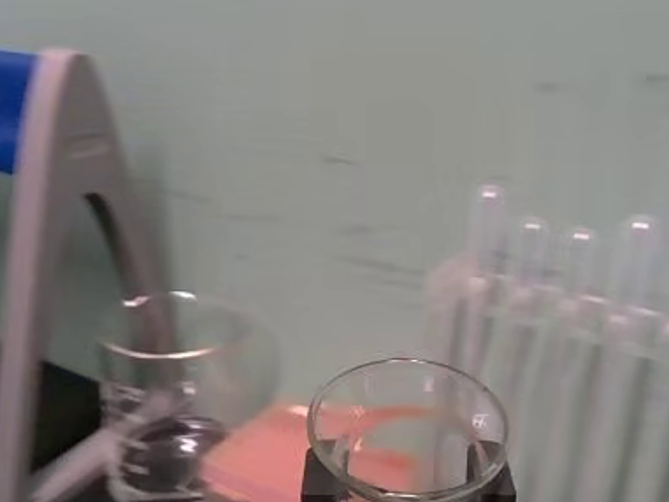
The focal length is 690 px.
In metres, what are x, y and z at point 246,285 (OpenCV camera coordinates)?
(-0.059, 0.023, 0.478)

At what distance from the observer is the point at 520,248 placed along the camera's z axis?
366 millimetres

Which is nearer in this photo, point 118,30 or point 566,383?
point 566,383

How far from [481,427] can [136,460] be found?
313mm

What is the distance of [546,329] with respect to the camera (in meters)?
0.372

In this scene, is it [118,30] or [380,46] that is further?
[118,30]

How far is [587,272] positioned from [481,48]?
0.421ft

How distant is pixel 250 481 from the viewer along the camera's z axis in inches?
15.41

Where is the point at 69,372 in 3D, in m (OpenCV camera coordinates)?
(-0.221, 0.102, 0.589)

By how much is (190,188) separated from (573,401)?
28.2 centimetres

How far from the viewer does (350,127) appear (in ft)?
1.330

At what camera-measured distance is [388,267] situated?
0.418m

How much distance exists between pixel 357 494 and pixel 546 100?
0.260m

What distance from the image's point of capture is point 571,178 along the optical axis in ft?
1.144

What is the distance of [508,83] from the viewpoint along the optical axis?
13.85 inches

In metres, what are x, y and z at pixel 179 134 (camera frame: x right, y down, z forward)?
(-0.103, -0.078, 0.471)

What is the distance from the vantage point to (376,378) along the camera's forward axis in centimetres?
16.7

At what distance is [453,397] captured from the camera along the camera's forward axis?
0.163 meters

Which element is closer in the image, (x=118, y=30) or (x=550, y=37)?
(x=550, y=37)

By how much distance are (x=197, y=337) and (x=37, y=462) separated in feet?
0.454

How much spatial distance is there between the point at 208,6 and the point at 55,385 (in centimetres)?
32.9
